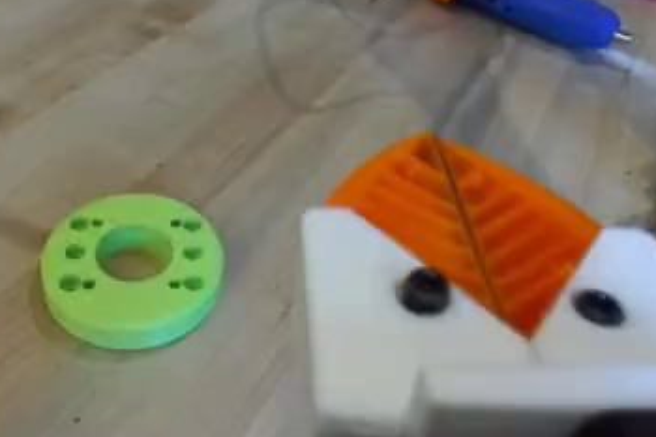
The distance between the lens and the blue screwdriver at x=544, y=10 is 61.4 cm.
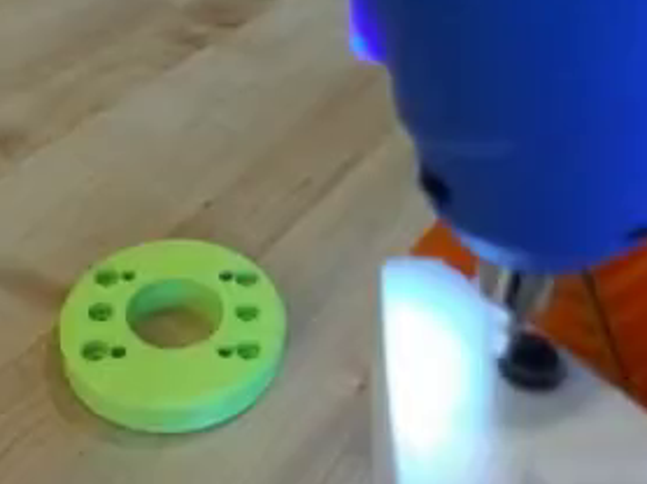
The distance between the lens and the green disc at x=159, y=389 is 31.1 cm.
